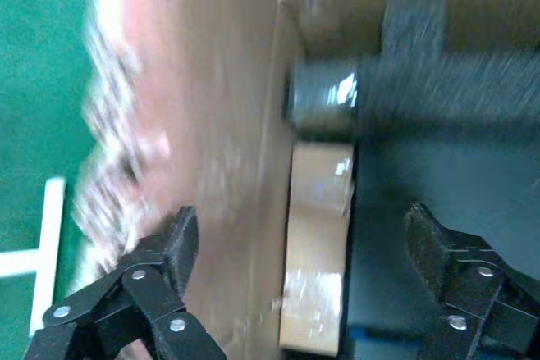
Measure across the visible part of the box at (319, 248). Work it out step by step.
Physical size ≈ 4.9 cm
Edges: (287, 246), (346, 250)
Size in the image = √((346 − 287)² + (250 − 246)²) = 59 px
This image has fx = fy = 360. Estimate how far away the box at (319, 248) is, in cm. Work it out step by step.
Distance from the camera = focal length × physical size ÷ size in the image = 360 × 4.9 ÷ 59 = 29.9 cm
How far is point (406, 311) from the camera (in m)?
0.319
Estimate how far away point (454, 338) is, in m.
0.083
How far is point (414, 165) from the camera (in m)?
0.314
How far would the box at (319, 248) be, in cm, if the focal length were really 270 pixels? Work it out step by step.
Distance from the camera = focal length × physical size ÷ size in the image = 270 × 4.9 ÷ 59 = 22.4 cm
